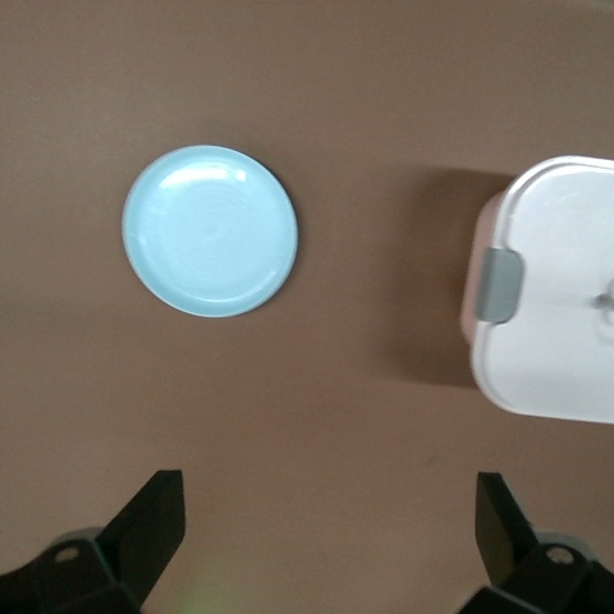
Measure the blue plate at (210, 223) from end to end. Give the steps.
True size ~ 18.8 cm
Edges: (123, 231), (297, 231)
Size in pixels = 297 - 123 = 174 px
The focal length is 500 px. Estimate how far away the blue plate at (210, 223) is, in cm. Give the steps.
Distance from the camera = focal length * true size / size in pixels = 500 * 18.8 / 174 = 54.0 cm
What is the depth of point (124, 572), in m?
0.114
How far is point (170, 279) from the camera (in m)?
0.561
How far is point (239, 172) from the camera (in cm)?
54.2
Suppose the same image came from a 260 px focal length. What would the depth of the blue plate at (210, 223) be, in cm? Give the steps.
Distance from the camera = focal length * true size / size in pixels = 260 * 18.8 / 174 = 28.1 cm
